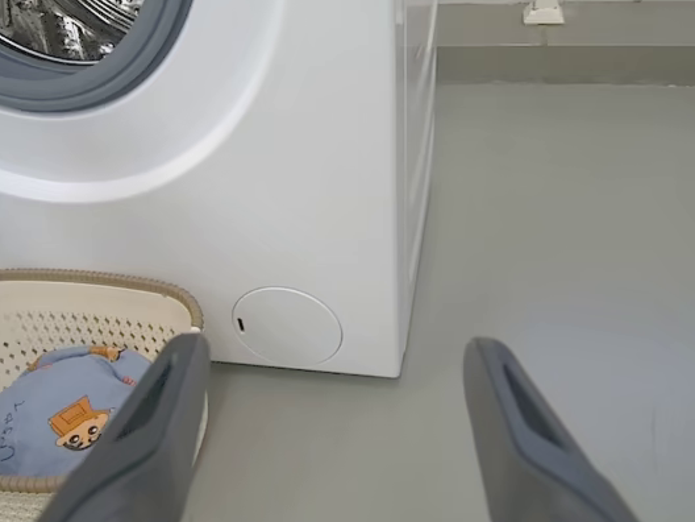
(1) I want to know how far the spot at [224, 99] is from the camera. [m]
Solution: 0.472 m
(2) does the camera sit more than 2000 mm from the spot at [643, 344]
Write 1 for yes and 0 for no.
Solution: 0
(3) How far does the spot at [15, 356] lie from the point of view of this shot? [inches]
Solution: 25.2 in
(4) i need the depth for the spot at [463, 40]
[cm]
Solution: 113.7 cm
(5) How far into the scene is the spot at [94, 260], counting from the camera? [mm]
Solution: 587 mm
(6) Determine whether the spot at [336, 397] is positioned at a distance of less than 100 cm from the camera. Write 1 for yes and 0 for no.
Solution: 1
